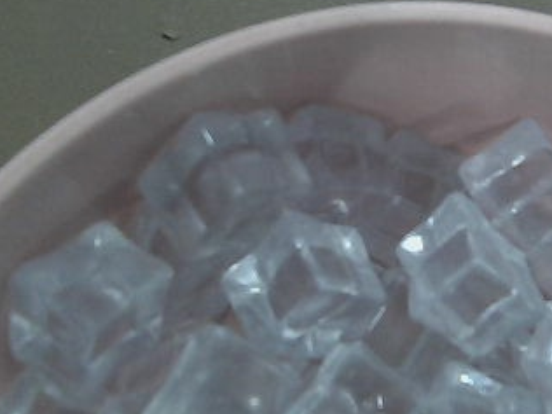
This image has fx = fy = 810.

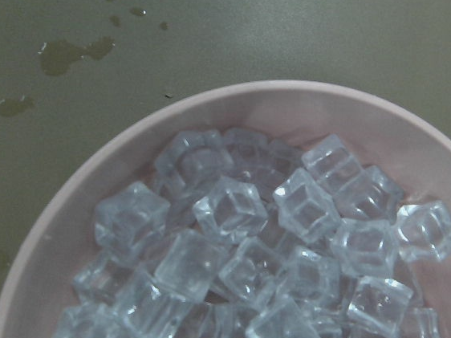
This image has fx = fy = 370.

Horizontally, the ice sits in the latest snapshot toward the right.
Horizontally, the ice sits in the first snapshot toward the right.
